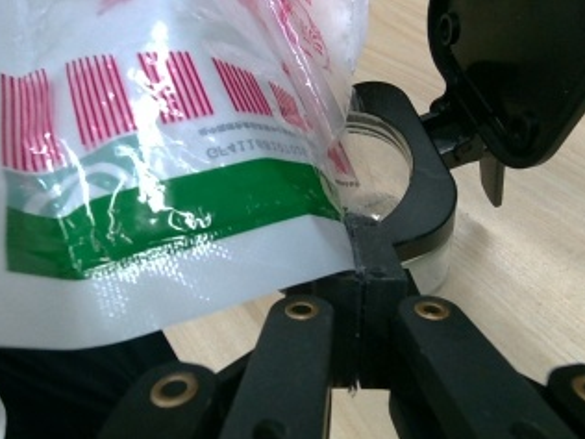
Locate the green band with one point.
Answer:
[167, 225]

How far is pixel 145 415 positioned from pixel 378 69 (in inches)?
10.73

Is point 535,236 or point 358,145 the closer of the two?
point 358,145

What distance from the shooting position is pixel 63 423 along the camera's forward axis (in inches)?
12.40

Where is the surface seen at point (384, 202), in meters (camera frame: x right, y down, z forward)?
(0.031, -0.006, 0.137)

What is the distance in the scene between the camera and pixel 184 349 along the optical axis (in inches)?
8.67

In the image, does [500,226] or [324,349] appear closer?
[324,349]

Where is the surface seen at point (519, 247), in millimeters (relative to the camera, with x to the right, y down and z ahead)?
(111, 14, 192)

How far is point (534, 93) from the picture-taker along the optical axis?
10.0cm

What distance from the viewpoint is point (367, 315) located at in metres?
0.079

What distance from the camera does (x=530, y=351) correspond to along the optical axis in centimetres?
17.0

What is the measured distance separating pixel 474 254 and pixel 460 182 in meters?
0.044

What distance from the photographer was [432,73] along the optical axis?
0.860ft

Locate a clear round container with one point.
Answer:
[384,165]

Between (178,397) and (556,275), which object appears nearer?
(178,397)

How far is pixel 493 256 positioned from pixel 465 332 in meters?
0.149

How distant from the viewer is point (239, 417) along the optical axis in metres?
0.049

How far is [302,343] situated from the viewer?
63 mm

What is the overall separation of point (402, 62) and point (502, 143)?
0.181 meters
